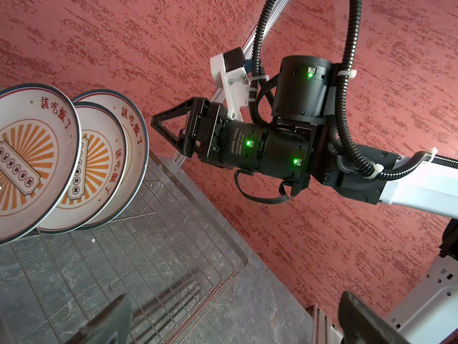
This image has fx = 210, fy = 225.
Sliding the dish rack @ [23, 291] over to the plate @ [23, 126] would move it in the image in this vertical direction: up.
For the dish rack @ [23, 291] to line up with the gripper, a person would need to move it in this view to the right.
Horizontally, the gripper falls on this side of the plate @ [23, 126] in the photo: right
